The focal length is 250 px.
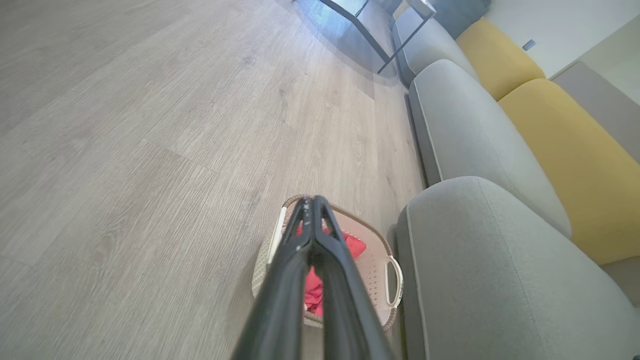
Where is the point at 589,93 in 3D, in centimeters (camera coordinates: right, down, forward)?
(186.4, -53.1, 156.8)

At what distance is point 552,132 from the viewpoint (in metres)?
1.363

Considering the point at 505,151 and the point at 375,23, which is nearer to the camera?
the point at 505,151

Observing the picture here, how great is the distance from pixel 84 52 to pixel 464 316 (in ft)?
3.576

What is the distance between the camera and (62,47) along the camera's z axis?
0.569 meters

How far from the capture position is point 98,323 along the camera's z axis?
35.8 cm

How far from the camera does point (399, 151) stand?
1219mm

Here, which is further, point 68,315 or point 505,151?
point 505,151

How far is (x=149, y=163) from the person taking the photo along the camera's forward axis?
1.760ft

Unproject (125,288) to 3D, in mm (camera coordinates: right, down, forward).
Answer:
(-326, 199, 400)

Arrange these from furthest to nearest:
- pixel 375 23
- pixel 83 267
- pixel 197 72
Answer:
1. pixel 375 23
2. pixel 197 72
3. pixel 83 267

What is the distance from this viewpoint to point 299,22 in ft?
4.658

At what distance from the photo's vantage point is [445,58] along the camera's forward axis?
5.577 ft

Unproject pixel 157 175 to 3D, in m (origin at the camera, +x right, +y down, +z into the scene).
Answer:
(-0.355, 0.010, 0.532)

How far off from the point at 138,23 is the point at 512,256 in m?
1.196

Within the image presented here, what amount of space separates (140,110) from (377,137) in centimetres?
92.8

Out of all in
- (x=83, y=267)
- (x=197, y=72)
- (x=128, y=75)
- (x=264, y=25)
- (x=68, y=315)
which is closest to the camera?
(x=68, y=315)

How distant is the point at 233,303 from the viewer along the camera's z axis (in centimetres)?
47.4

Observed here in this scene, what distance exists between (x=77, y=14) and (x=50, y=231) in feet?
2.081

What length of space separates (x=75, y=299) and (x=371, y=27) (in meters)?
2.639

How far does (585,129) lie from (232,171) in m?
1.803

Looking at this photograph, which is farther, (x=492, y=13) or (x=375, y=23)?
(x=492, y=13)

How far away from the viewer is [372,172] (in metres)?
0.987
